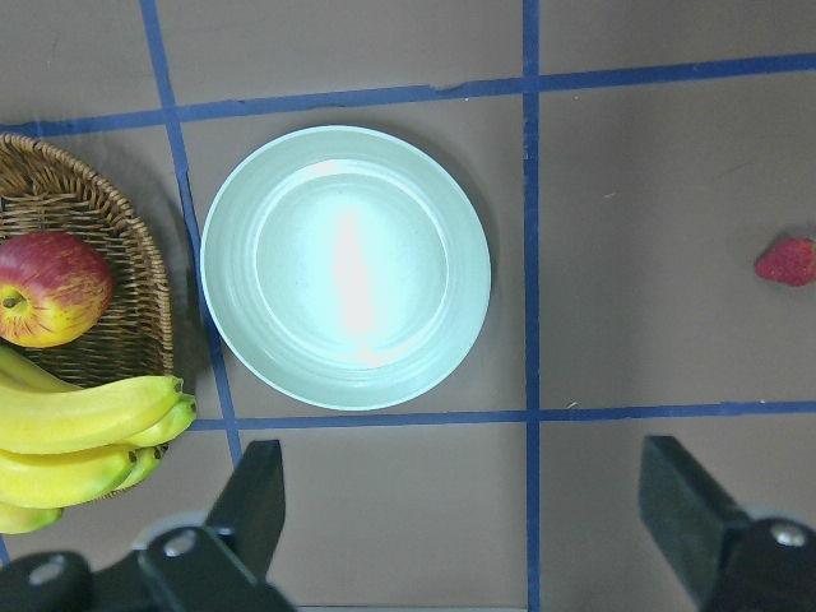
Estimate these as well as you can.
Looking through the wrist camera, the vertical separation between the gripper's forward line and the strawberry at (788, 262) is 0.02 metres up.
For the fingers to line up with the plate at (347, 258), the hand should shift 0.07 metres left.
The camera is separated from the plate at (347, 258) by 0.41 metres.
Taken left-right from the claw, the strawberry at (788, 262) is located 0.22 metres right.
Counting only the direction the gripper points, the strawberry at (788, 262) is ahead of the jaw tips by 0.23 metres.
